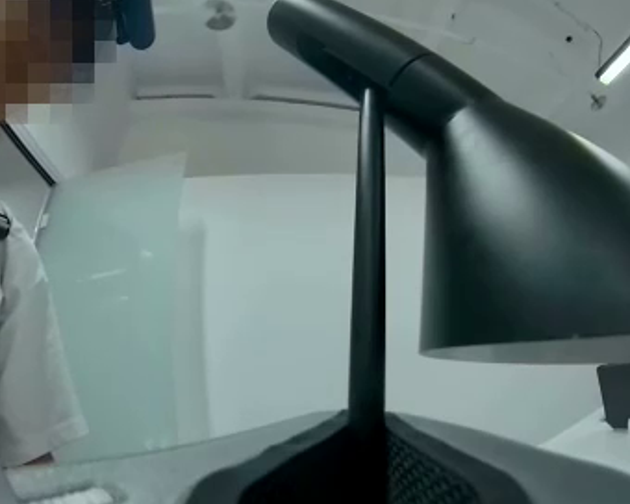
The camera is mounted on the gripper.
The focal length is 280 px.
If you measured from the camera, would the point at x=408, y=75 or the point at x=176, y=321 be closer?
the point at x=408, y=75

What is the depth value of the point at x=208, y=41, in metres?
1.99 metres

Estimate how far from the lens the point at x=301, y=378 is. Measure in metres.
1.34 metres

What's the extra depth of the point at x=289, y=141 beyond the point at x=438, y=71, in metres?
2.19 metres

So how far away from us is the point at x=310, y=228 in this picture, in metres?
1.71 metres

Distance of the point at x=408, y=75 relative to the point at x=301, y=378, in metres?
1.43 metres

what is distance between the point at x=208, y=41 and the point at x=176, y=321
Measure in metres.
2.14 metres

